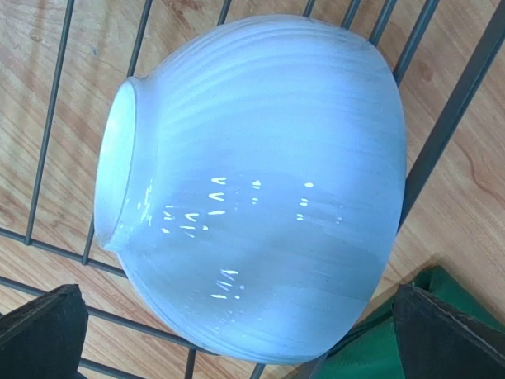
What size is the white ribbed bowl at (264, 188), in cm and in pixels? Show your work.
Real size ≈ 10.2 cm
Edge pixels: (214, 352), (285, 15)
Size in pixels = sqrt((285 - 214)^2 + (352 - 15)^2) = 344 px
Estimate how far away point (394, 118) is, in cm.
14.1
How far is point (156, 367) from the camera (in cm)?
32.5
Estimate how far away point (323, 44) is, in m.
0.146
